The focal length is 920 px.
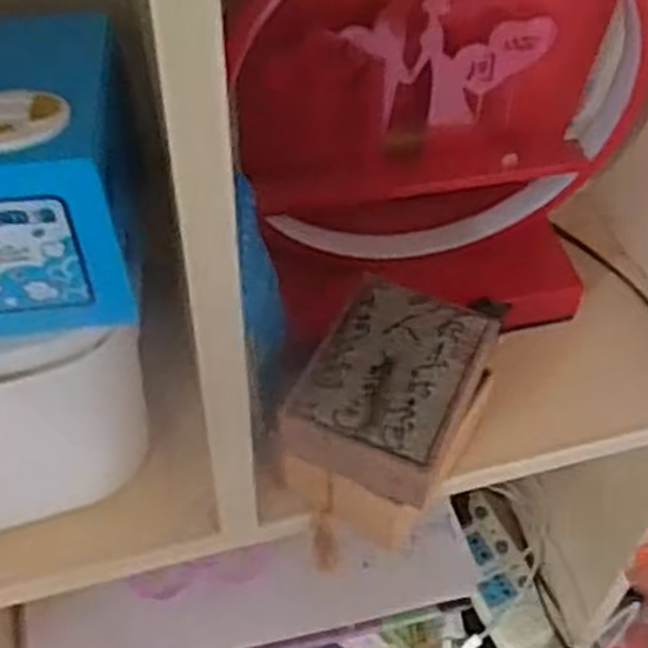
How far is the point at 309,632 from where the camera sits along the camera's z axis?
2.078 ft

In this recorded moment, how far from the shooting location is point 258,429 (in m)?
0.510

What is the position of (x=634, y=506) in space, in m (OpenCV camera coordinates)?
(0.270, 0.159, 0.792)

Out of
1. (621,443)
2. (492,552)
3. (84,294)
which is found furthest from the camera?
(492,552)

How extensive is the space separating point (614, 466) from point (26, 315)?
0.570 metres

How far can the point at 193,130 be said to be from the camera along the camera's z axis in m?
0.287

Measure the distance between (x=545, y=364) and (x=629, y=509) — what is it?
0.282m

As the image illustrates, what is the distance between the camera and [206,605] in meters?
0.620

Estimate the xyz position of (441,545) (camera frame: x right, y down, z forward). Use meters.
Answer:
(0.085, 0.158, 0.668)

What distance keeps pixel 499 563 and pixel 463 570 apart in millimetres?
294

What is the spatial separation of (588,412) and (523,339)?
0.207 ft

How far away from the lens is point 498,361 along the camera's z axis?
58.6cm

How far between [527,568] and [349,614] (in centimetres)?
33.7

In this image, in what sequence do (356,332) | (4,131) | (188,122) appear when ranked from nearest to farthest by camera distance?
(188,122), (4,131), (356,332)

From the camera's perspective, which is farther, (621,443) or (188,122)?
(621,443)

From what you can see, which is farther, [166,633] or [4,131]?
[166,633]

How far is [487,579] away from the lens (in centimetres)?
93.2

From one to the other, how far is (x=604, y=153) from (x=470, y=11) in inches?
5.00

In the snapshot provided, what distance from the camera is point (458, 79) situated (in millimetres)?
498

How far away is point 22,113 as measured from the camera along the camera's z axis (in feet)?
1.129

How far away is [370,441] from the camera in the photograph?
44.0cm

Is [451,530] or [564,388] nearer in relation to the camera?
[564,388]

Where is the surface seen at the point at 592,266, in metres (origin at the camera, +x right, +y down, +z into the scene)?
(0.184, -0.039, 0.617)
